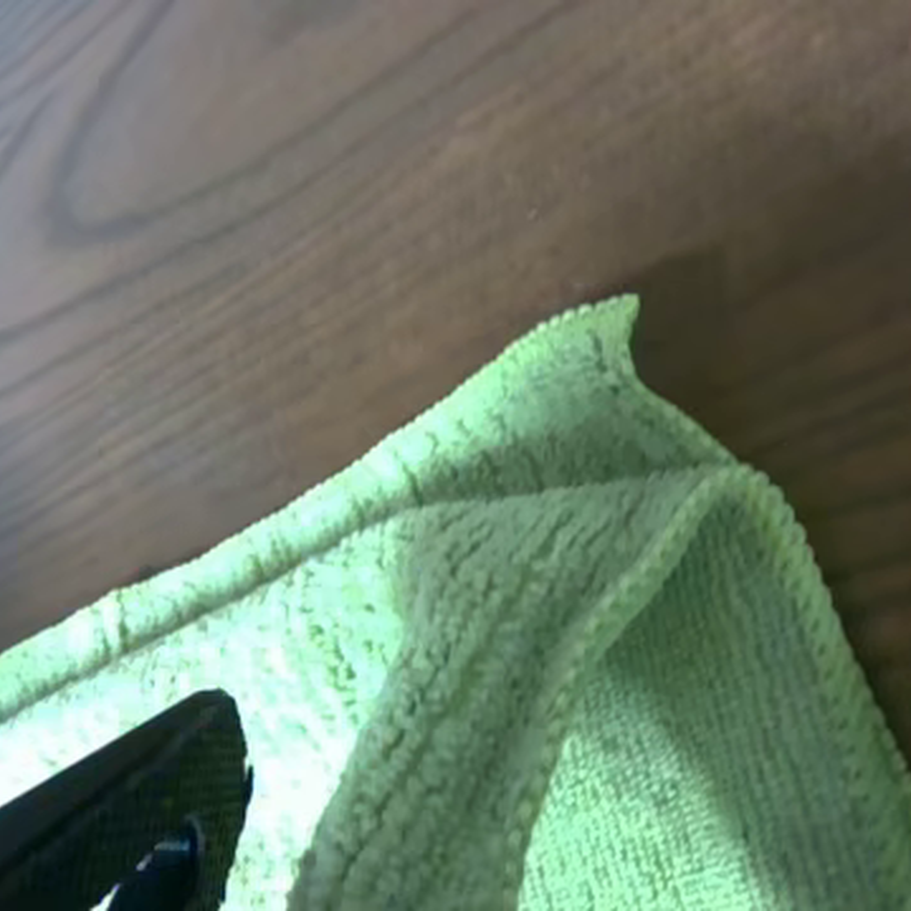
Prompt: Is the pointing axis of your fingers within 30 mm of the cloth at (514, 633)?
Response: yes

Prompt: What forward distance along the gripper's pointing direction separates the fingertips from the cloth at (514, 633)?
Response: approximately 0.4 in

